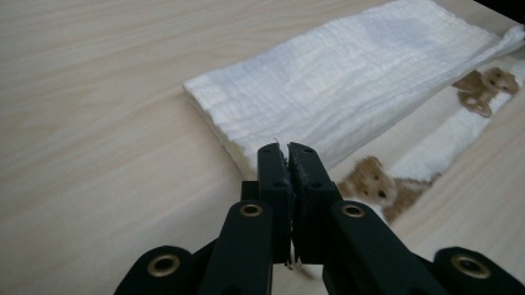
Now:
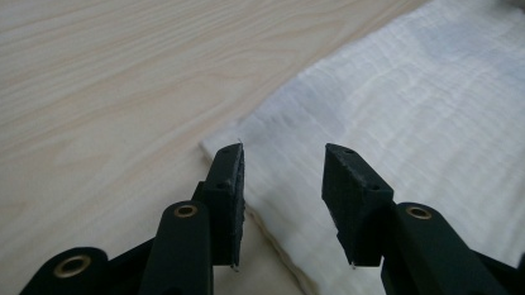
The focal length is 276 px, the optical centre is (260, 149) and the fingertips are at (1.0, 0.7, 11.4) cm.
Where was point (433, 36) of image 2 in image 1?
[379, 26]
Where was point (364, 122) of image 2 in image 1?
[306, 76]
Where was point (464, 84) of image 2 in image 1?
[395, 61]
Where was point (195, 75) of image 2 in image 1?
[194, 53]
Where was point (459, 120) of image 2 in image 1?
[382, 82]
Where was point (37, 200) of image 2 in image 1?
[64, 126]
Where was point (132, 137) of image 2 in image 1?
[139, 90]
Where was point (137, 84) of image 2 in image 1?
[147, 55]
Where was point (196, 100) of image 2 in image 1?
[192, 70]
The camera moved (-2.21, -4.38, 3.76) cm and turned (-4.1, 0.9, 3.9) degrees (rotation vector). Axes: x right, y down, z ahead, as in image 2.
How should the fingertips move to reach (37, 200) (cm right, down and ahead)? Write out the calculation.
Match in image 1: (64, 126)
Lens distortion: small
Without the rotation = (64, 126) rotated by (4.1, -0.9, -3.9) degrees = (54, 119)
Disparity in y = 119 - 200 = -81 px
Pixels from centre = 119 - 149 = -30 px
Depth = (focal length * move down - pixels from centre * move ahead) / disparity = (276 * (-4.38) - (-30) * 3.76) / (-81) = (-1208.88 - (-112.8)) / (-81) = -1096.08 / (-81) = 13.5 cm
Right of the camera ~ -11.1 cm
Down from the camera ~ 2.5 cm
From the fingertips = (right, down, depth) - fingertips = (-11.1, 2.5, 13.5) - (1.0, 0.7, 11.4) = (-12.1, 1.8, 2.1) cm
Between the fingers? no
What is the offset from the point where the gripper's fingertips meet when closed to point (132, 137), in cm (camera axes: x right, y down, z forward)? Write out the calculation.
Match in image 1: (139, 90)
Lens distortion: small
Without the rotation = (139, 90) rotated by (4.1, -0.9, -3.9) degrees = (127, 77)
Disparity in y = 77 - 137 = -60 px
Pixels from centre = 77 - 149 = -72 px
Depth = (focal length * move down - pixels from centre * move ahead) / disparity = (276 * (-4.38) - (-72) * 3.76) / (-60) = (-1208.88 - (-270.72)) / (-60) = -938.16 / (-60) = 15.6 cm
Right of the camera = (x - centre x) * depth / focal length = (132 - 260) * 15.6 / 276 = -7.2 cm
Down from the camera = (y - centre y) * depth / focal length = (137 - 149) * 15.6 / 276 = -0.7 cm
From the fingertips = (right, down, depth) - fingertips = (-7.2, -0.7, 15.6) - (1.0, 0.7, 11.4) = (-8.2, -1.4, 4.2) cm
Between the fingers? no
